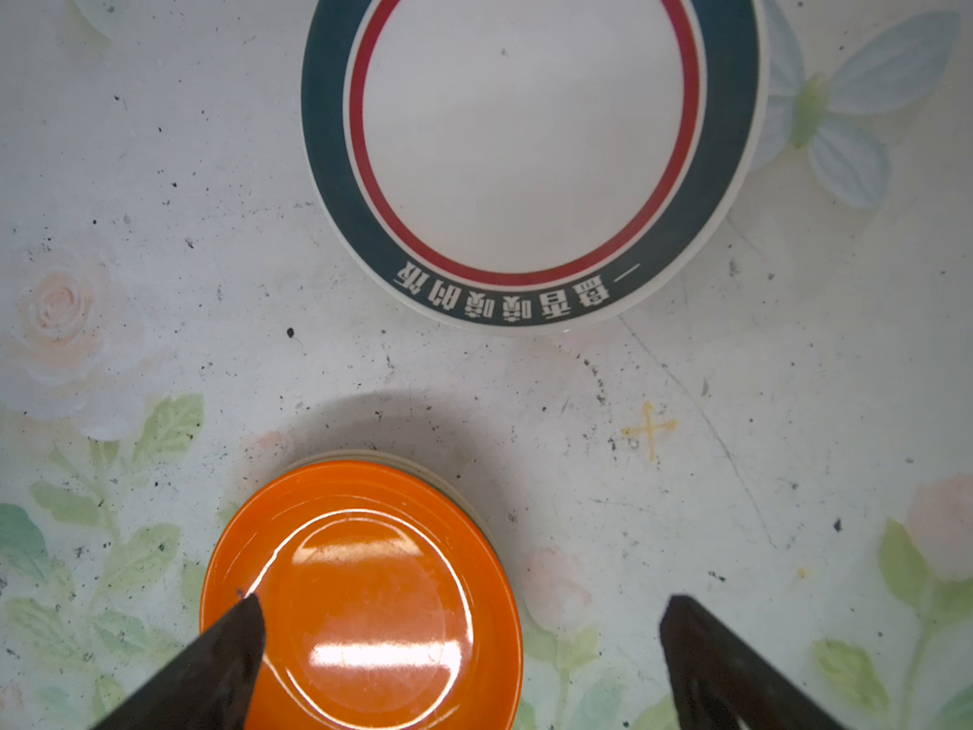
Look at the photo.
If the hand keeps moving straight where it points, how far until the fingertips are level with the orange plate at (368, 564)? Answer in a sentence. Ignoring sideways offset, the orange plate at (368, 564) is ahead of the fingertips along the gripper's pointing direction by 0.081 meters.
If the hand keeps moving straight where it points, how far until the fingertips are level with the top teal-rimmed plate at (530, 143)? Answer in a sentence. Ignoring sideways offset, the top teal-rimmed plate at (530, 143) is ahead of the fingertips along the gripper's pointing direction by 0.137 meters.
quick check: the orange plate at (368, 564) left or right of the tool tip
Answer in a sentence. To bring the tool in line with the orange plate at (368, 564), nudge it left.
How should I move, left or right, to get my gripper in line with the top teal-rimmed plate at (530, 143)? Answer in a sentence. In the photo, the top teal-rimmed plate at (530, 143) is found to the right of the gripper.
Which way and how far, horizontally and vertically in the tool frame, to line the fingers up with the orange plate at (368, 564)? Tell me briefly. Move the gripper 0.045 meters left and 0.075 meters down.
